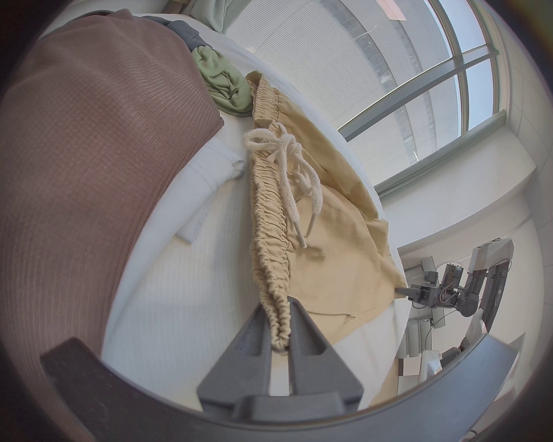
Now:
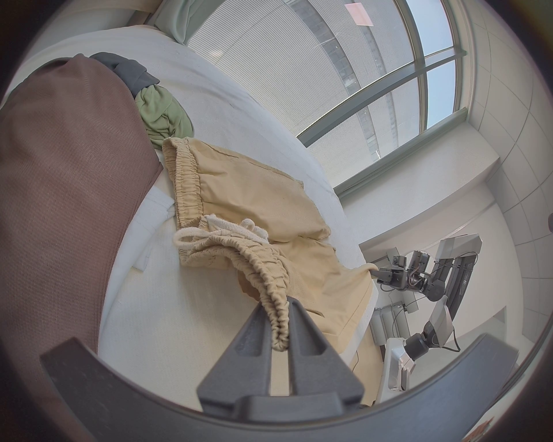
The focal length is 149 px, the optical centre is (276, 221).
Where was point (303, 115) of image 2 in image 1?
[341, 111]
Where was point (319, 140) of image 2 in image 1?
[357, 137]
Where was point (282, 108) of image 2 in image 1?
[320, 103]
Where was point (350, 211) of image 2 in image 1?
[388, 211]
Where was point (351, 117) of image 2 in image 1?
[388, 116]
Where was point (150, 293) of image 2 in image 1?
[201, 281]
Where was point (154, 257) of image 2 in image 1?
[211, 226]
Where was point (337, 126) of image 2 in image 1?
[375, 123]
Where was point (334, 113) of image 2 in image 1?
[372, 110]
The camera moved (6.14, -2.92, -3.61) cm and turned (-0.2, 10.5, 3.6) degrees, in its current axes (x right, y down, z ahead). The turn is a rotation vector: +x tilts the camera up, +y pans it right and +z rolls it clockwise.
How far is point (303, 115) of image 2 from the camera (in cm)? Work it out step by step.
In image 1: (341, 111)
Lens distortion: too large to triangulate
Estimated depth: about 117.5 cm
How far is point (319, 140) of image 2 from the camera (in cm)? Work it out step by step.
In image 1: (357, 137)
Lens distortion: too large to triangulate
Estimated depth: about 138.5 cm
